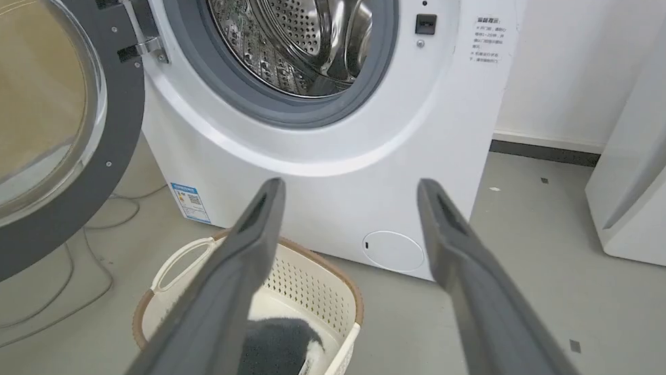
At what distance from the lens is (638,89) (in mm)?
587

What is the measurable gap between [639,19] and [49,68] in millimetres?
1064

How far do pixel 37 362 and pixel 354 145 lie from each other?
2.222 feet

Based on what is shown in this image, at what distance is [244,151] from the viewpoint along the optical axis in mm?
594

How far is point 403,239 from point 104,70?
520 millimetres

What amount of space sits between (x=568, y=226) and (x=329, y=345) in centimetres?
60.7

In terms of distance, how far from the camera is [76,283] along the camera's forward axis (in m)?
0.729

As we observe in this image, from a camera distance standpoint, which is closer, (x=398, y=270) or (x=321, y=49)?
(x=398, y=270)

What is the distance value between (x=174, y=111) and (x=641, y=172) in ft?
2.729

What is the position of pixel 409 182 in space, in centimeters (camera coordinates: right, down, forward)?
(11.5, -0.9, 49.3)

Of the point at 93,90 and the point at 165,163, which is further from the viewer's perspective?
the point at 165,163

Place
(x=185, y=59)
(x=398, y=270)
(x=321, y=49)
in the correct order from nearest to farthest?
(x=185, y=59), (x=398, y=270), (x=321, y=49)

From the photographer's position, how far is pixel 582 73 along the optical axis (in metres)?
0.755

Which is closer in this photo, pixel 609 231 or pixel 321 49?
pixel 609 231

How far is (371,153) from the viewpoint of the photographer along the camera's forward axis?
0.500 metres

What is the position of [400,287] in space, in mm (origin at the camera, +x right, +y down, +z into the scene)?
(133, 194, 662)

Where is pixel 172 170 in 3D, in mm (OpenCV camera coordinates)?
(-329, -37, 692)

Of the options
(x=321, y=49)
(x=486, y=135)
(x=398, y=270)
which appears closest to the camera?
(x=486, y=135)

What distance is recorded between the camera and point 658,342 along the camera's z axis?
0.538 meters

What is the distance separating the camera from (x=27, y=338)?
63.5 centimetres

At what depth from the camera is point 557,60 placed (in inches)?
29.81

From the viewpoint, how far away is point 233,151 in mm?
594

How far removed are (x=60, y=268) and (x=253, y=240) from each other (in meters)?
0.912
